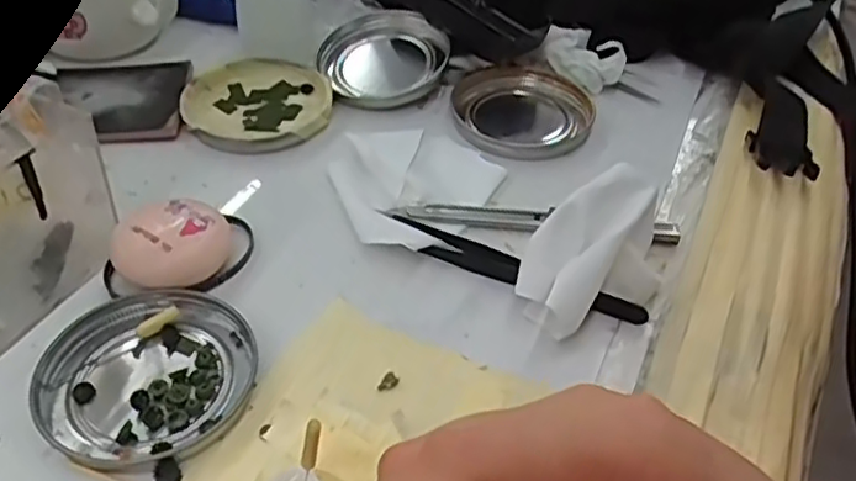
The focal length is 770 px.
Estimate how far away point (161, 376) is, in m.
0.29
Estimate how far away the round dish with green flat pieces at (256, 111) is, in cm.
42.3
